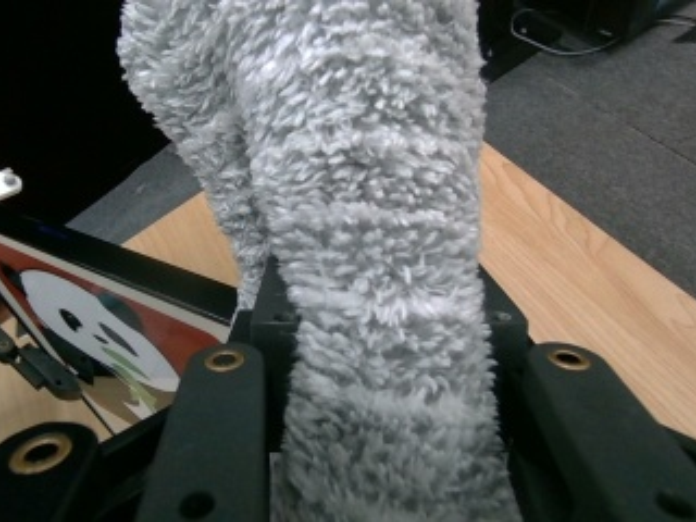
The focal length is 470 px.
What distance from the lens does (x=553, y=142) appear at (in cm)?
127.7

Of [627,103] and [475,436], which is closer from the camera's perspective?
[475,436]

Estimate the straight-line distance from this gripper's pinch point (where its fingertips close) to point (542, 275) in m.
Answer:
0.35

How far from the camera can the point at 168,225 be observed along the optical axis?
535 millimetres

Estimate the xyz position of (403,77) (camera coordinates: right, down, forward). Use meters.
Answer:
(0.008, -0.027, 0.070)

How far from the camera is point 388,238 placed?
7.2cm

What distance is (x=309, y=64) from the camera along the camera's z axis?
72mm

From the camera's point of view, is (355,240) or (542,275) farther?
(542,275)

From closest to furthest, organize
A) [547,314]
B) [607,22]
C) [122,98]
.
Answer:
[547,314] → [122,98] → [607,22]

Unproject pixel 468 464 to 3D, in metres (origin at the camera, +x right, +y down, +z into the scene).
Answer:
(0.018, 0.031, 0.072)

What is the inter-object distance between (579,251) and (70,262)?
15.74 inches

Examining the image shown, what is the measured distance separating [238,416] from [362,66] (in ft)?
0.17

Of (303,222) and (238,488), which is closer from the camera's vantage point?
(238,488)

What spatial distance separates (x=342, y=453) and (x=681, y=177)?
1356mm

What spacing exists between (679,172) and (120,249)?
1.34 metres

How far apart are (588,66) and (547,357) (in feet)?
5.19

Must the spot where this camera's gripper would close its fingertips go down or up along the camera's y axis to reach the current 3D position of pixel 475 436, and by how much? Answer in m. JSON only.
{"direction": "down", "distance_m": 0.020}

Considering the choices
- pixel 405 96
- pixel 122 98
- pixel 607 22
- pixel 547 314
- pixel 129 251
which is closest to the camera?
pixel 405 96

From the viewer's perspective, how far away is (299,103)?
2.87 inches

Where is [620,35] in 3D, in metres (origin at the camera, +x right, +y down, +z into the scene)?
(0.758, -0.627, 1.337)

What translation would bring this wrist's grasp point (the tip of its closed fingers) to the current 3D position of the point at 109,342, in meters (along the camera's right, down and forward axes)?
(-0.103, 0.027, 0.079)

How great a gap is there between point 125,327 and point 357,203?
5.43 inches

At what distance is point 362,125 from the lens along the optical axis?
0.07 metres

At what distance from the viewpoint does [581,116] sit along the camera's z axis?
1300 mm

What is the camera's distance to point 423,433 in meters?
0.07

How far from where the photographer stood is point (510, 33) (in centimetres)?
150.1

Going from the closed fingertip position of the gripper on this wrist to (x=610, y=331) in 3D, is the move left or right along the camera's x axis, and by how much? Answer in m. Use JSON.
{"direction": "right", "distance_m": 0.205}
